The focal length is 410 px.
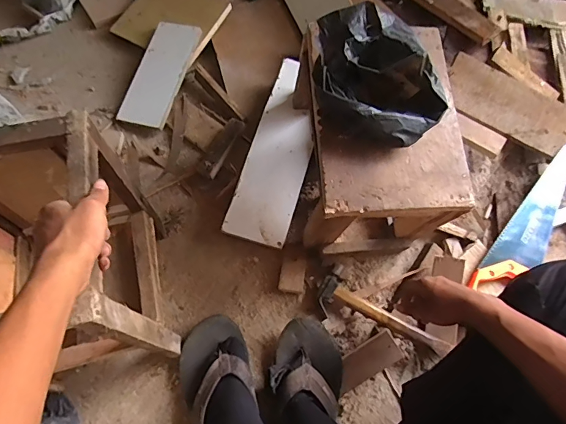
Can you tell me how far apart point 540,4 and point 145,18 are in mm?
966

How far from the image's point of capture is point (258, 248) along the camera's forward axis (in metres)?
0.775

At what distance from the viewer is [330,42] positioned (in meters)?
0.576

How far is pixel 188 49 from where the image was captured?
933mm

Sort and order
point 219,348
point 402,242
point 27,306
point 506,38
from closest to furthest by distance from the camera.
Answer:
1. point 27,306
2. point 219,348
3. point 402,242
4. point 506,38

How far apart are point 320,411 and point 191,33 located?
82.5 cm

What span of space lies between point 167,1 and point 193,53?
178mm

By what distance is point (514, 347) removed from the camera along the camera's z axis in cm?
47.7

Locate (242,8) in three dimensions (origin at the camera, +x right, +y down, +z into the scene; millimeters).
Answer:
(-99, -494, 1006)

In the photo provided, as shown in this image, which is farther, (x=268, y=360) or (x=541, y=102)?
(x=541, y=102)

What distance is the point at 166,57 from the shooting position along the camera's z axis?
935 mm

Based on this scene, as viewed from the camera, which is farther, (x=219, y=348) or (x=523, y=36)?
(x=523, y=36)

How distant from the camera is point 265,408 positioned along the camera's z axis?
686 millimetres

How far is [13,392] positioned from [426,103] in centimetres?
58.9

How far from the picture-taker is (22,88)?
37.01 inches

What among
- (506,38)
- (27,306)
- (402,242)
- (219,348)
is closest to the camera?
(27,306)

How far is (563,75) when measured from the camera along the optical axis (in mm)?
902

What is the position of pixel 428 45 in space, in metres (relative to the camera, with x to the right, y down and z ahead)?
(0.243, -0.278, 0.679)

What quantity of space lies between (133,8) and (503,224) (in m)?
0.985

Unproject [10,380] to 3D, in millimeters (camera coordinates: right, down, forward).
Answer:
(-172, 107, 268)

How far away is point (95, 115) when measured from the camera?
902mm

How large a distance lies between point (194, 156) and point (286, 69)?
26.8cm
